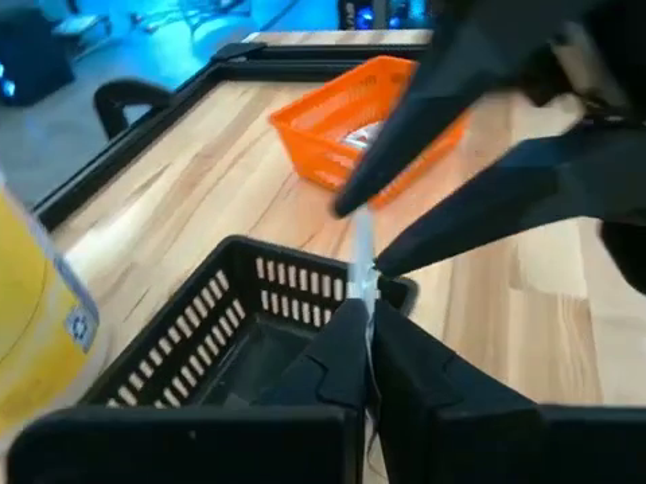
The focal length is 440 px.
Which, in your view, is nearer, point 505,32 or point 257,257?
point 505,32

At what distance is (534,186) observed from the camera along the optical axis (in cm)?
10.7

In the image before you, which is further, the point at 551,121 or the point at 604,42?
the point at 551,121

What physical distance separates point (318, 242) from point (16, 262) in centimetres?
18.6

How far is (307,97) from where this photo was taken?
0.380 meters

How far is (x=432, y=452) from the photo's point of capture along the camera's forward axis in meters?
0.059

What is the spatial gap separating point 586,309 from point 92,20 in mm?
4407

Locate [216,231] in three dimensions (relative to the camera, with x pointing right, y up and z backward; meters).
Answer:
(-0.085, 0.008, -0.349)

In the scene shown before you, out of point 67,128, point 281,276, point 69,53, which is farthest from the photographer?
point 69,53

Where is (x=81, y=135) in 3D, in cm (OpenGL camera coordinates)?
(-143.4, 63.5, -258.9)

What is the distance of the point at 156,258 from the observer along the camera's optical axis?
1.090ft

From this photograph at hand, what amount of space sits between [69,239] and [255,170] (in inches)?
6.64

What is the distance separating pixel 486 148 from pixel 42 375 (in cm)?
36.8

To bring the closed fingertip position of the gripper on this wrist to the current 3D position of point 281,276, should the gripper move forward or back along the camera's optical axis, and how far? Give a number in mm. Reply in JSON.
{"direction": "forward", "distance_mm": 139}

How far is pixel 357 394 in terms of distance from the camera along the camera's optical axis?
62 millimetres

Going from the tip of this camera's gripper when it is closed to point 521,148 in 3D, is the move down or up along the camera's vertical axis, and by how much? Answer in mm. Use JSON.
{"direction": "up", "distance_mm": 45}

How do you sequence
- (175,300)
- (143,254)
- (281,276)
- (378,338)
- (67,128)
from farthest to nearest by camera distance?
1. (67,128)
2. (143,254)
3. (281,276)
4. (175,300)
5. (378,338)

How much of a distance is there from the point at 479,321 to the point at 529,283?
0.047 m

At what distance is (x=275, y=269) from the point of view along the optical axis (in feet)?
0.814

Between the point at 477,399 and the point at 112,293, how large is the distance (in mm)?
304

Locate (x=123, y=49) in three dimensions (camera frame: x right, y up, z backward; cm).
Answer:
(-166.4, 160.9, -363.3)

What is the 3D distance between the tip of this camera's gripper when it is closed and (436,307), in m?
0.169

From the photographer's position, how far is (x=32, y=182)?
89.25 inches

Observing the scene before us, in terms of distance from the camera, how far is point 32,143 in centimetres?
260.2

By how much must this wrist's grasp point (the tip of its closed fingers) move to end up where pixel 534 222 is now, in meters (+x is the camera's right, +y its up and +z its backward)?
(0.044, 0.025, -0.003)

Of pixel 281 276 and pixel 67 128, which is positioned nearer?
pixel 281 276

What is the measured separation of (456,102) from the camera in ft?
0.350
